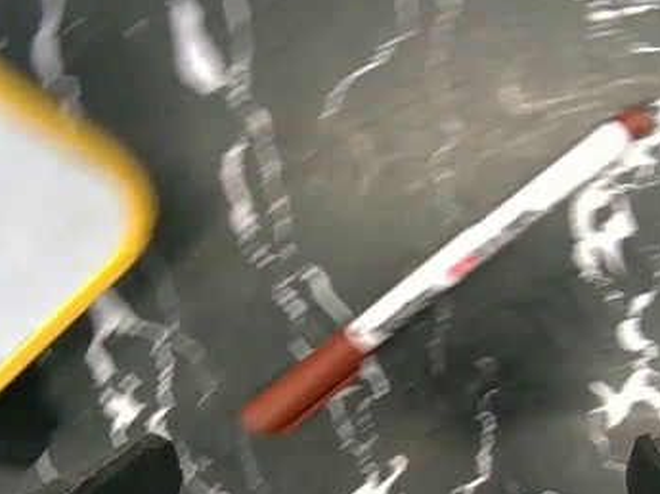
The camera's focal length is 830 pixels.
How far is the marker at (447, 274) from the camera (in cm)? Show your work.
Physical span ≈ 14.6 cm
Endpoints: (251, 431), (649, 114)
Span in pixels = √((649 - 251)² + (431 - 114)²) = 509 px
Depth = focal length × physical span / span in pixels = 830 × 14.6 / 509 = 23.8 cm
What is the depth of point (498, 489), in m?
0.253
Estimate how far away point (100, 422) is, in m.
0.257
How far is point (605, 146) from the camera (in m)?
0.230
